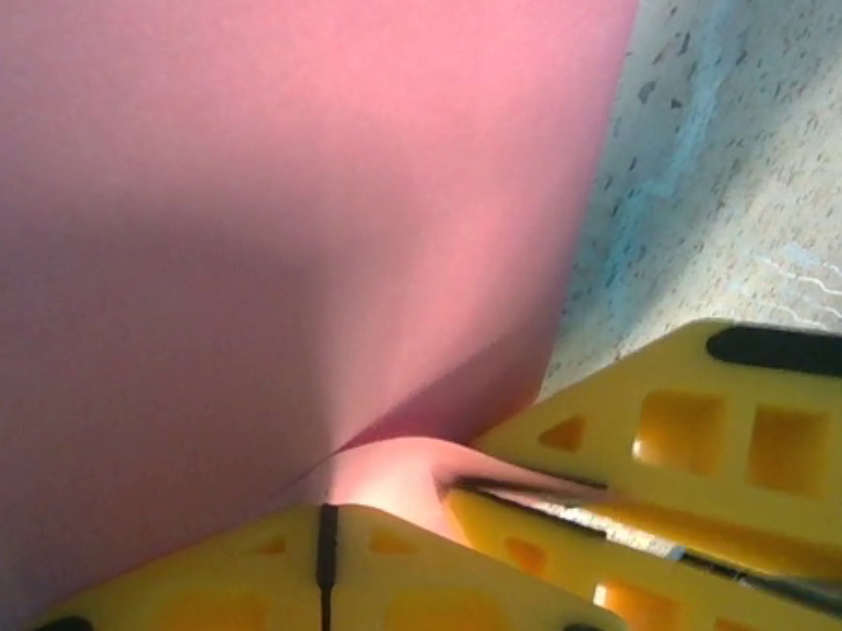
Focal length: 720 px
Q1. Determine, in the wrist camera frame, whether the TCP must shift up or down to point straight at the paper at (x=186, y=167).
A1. up

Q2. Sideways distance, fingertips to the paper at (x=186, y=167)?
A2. left 1.1 cm

